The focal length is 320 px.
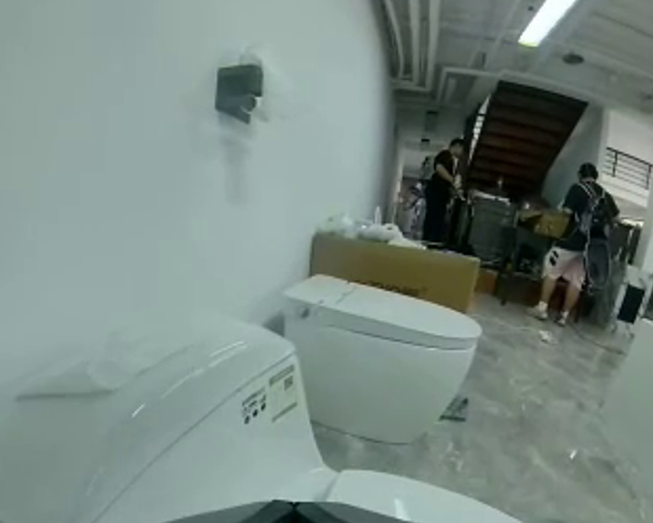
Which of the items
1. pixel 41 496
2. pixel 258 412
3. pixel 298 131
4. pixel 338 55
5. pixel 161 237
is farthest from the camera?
pixel 338 55

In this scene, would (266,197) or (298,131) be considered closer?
(266,197)

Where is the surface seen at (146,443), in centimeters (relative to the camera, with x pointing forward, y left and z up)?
(20.4, 14.7, -14.3)

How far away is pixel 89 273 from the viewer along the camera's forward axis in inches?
18.51

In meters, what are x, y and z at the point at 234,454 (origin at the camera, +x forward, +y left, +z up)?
(0.314, 0.106, -0.223)

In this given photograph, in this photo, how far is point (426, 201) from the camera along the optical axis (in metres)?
4.681

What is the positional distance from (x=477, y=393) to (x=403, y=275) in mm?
755

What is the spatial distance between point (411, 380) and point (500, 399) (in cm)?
87.1

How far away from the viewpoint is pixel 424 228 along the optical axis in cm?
472.7

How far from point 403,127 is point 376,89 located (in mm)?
2817

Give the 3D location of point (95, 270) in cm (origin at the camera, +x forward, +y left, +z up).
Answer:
(48.3, 40.3, 0.1)

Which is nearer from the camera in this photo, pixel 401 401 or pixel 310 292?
pixel 401 401

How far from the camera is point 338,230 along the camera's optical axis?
1.770 meters

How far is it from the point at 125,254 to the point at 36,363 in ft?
0.849

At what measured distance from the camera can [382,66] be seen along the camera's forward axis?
3344 millimetres

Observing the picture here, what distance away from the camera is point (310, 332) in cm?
109.2

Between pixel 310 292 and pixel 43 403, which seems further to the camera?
pixel 310 292

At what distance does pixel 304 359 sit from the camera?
1118mm

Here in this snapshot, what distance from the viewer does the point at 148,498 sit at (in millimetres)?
190

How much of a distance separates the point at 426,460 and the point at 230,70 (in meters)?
1.366

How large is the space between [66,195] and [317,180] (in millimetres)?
1317

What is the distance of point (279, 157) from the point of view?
1.182m

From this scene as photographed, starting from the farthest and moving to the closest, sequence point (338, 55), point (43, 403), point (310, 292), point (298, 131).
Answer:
point (338, 55) → point (298, 131) → point (310, 292) → point (43, 403)
